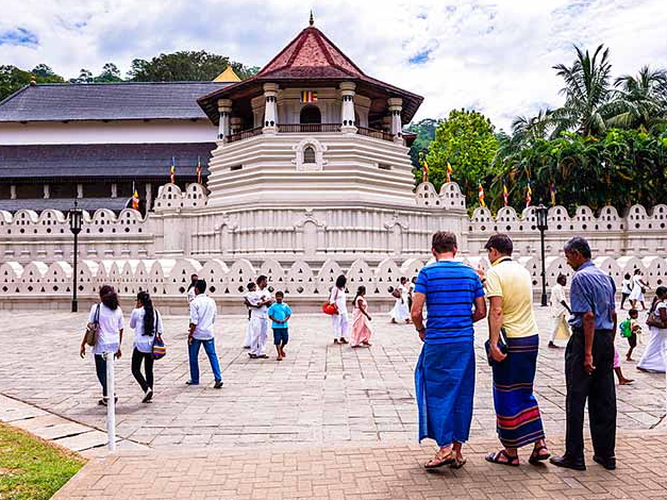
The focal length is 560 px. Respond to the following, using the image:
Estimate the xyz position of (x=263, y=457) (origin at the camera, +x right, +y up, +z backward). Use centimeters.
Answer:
(-63, -187, -508)

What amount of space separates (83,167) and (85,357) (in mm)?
29837

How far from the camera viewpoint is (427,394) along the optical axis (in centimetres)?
481

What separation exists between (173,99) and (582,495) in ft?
145

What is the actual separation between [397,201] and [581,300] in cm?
2291

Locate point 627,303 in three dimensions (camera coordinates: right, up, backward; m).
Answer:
(10.29, -1.88, -19.57)

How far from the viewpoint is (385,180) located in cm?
2864

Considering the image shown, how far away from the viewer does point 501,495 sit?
4.20m

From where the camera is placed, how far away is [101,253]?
2878cm

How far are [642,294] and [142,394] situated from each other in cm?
1598

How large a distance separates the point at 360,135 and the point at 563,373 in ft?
68.2

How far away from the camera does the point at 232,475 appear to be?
4697mm

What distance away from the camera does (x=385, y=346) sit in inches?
476

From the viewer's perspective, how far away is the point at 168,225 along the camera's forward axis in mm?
27784

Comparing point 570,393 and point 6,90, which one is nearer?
point 570,393

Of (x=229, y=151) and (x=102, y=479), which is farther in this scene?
(x=229, y=151)

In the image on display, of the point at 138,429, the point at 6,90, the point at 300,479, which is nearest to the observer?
the point at 300,479

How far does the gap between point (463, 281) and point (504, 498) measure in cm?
168

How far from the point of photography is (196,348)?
8.41 meters

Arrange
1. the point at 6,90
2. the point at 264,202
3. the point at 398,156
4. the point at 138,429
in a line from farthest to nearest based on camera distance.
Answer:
1. the point at 6,90
2. the point at 398,156
3. the point at 264,202
4. the point at 138,429

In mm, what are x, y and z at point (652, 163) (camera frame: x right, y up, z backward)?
(16455, 4471, -28741)

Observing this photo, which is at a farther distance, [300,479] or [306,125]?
[306,125]

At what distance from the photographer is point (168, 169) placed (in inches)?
1461
